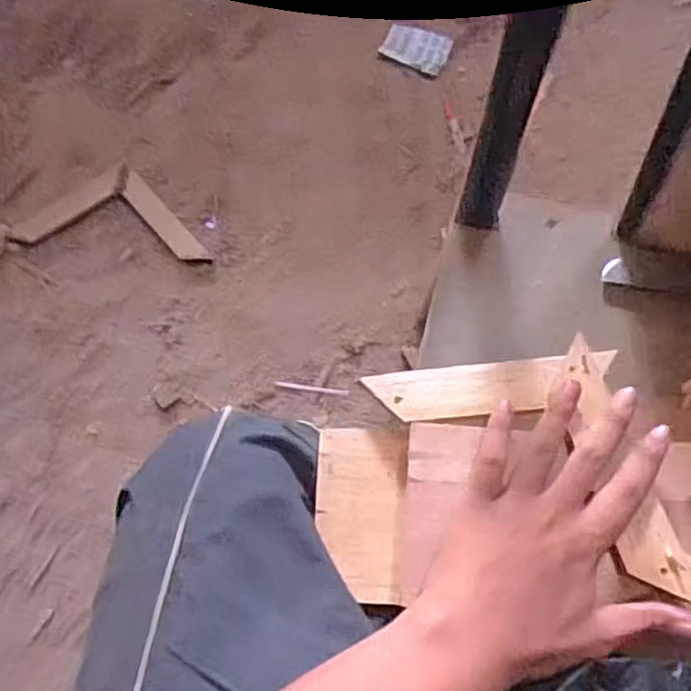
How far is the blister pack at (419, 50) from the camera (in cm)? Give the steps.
Opposite edges: (385, 37), (447, 60)
Physical size ≈ 10.1 cm
Apparent size = √((447 − 385)² + (60 − 37)²) = 66 px
Focal length ≈ 690 px
Depth = focal length × physical size / apparent size = 690 × 10.1 / 66 = 105.6 cm
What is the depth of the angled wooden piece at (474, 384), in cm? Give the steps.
Opposite edges: (359, 381), (563, 361)
Physical size ≈ 13.3 cm
Apparent size = √((563 − 359)² + (381 − 361)²) = 205 px
Depth = focal length × physical size / apparent size = 690 × 13.3 / 205 = 44.8 cm
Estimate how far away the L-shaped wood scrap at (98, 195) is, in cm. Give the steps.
Opposite edges: (5, 234), (213, 256)
Physical size ≈ 29.0 cm
Apparent size = √((213 − 5)² + (256 − 234)²) = 209 px
Depth = focal length × physical size / apparent size = 690 × 29.0 / 209 = 95.7 cm
